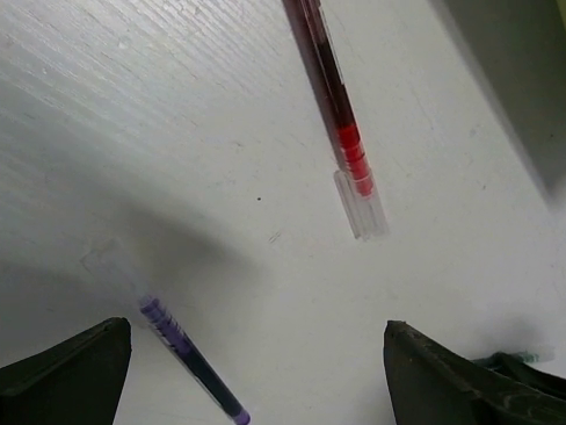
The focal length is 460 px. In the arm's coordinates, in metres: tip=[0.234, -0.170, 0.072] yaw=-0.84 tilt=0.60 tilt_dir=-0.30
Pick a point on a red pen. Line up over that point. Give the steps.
Red pen: pixel (355, 181)
Going straight down, the gripper lands at: (187, 251)
Offset right in the image ≈ 0.081 m
Offset up in the image ≈ 0.016 m
Image right, in the arm's axes = (cos(yaw), sin(yaw)) = (cos(-0.84), sin(-0.84)) = (0.667, -0.745)
Image up, in the arm's axes = (-sin(yaw), cos(yaw)) = (0.745, 0.667)
Move = offset right × image right + offset up × image up = 0.081 × (0.667, -0.745) + 0.016 × (0.745, 0.667) = (0.066, -0.050) m
Goal = tip + move = (0.234, -0.170) + (0.066, -0.050) = (0.300, -0.220) m
Length of the move = √(0.066² + (-0.050)²) = 0.083 m
Lined up before the move (within 0.02 m)? 0.083 ≥ 0.02, so no
